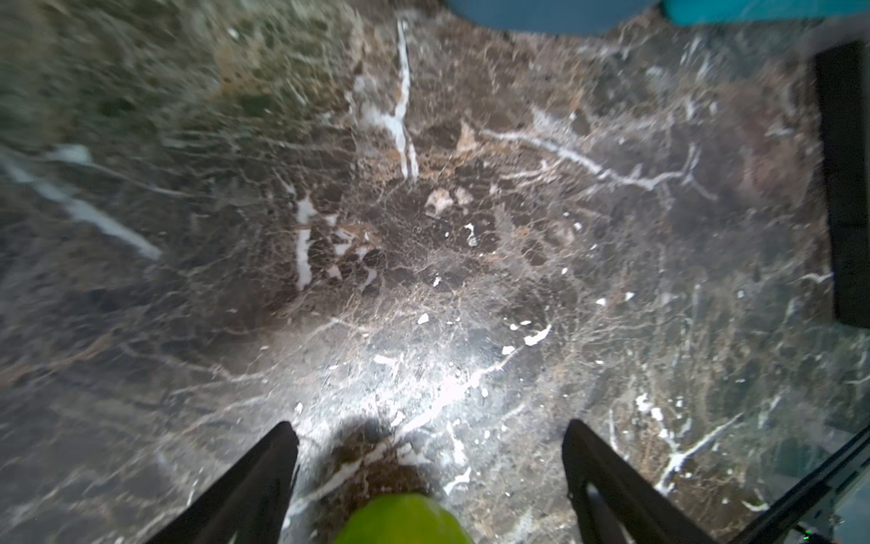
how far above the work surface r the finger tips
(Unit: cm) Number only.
6.6
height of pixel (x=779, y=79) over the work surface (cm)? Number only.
0.0
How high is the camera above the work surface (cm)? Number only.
15.1
